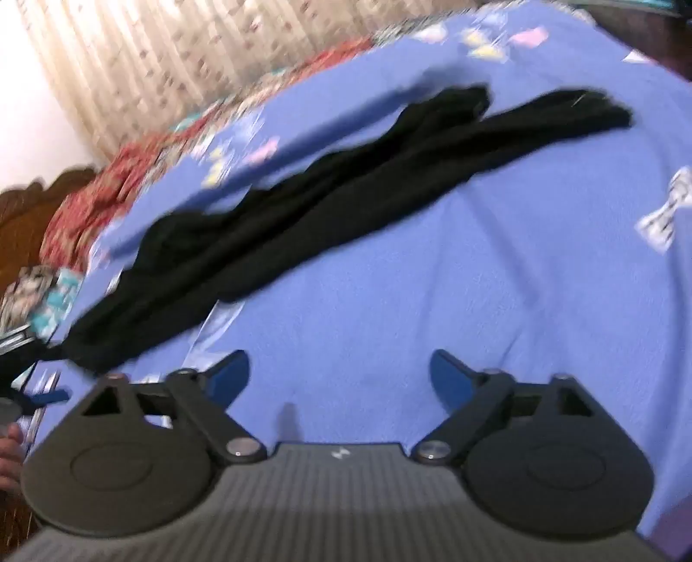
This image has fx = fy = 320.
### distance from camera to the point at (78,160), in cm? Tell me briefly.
The range from the camera to the point at (78,160) is 118.0 cm.

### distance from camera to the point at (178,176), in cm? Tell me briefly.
The range from the camera to the point at (178,176) is 64.8 cm.

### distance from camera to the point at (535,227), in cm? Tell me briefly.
The range from the camera to the point at (535,227) is 16.0 cm.

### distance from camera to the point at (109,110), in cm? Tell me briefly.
The range from the camera to the point at (109,110) is 115.2 cm.

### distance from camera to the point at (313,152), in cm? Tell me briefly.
The range from the camera to the point at (313,152) is 51.4 cm.

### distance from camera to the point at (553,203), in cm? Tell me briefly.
The range from the camera to the point at (553,203) is 16.5 cm.

